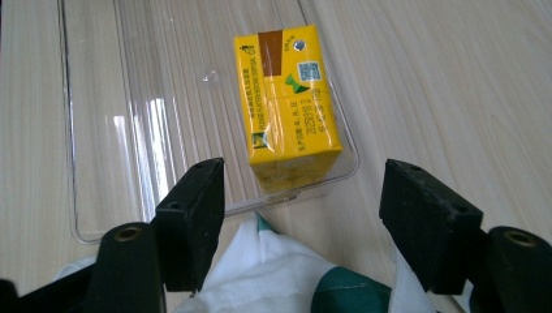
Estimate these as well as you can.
| pixel (358, 98) depth beyond the carton at (287, 108) | 0.13 m |
| depth to pixel (376, 103) | 0.25 m |
| depth to pixel (392, 52) | 0.26 m |
| Euclidean distance pixel (376, 103) to the carton at (287, 108) | 0.16 m |
| range to pixel (330, 192) | 0.23 m |
| depth excess of pixel (270, 24) over pixel (254, 134) | 0.15 m |
| 3D dist pixel (270, 24) to pixel (254, 134) | 0.19 m |
| distance from pixel (358, 98) to pixel (392, 52) | 0.06 m |
